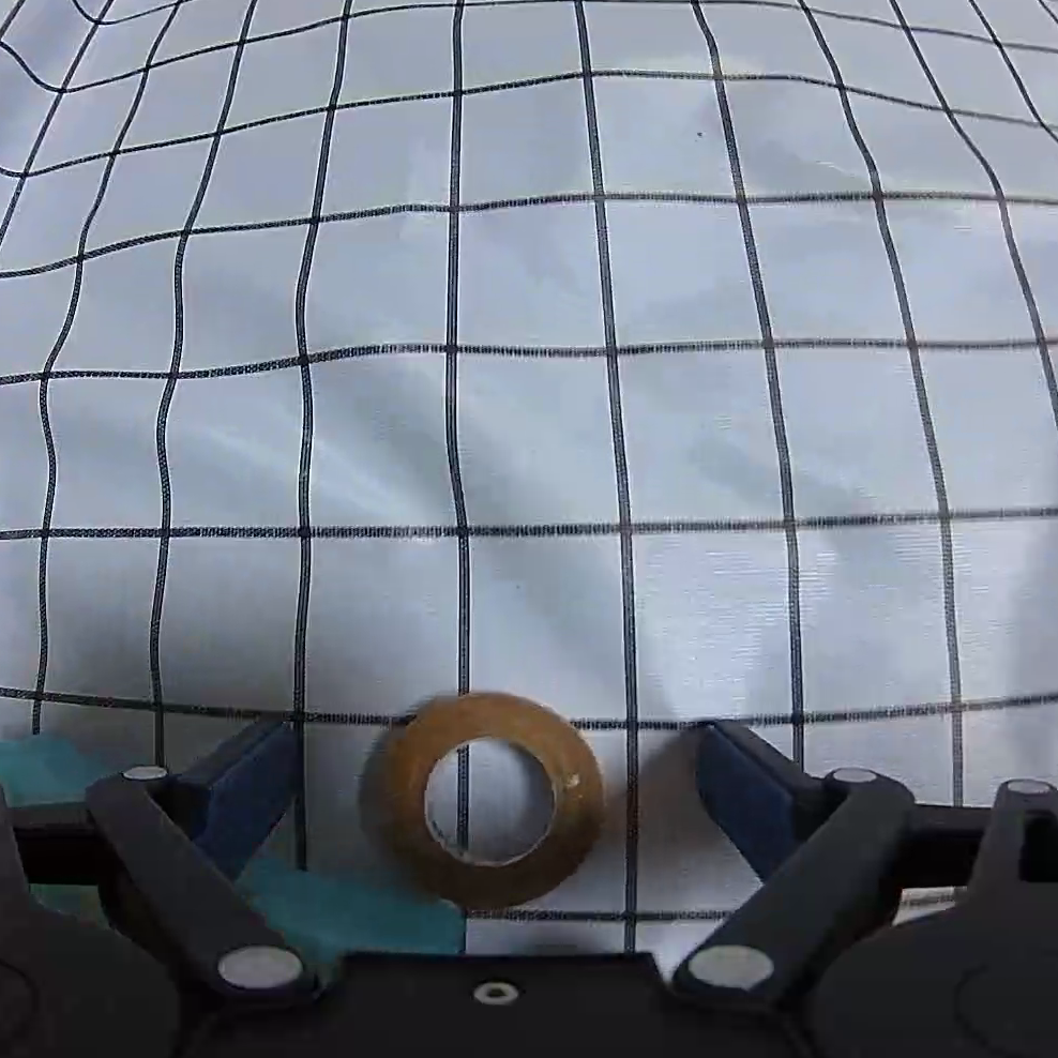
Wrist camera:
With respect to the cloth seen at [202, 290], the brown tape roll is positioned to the right in the frame.
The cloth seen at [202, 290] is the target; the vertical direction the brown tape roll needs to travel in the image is up.
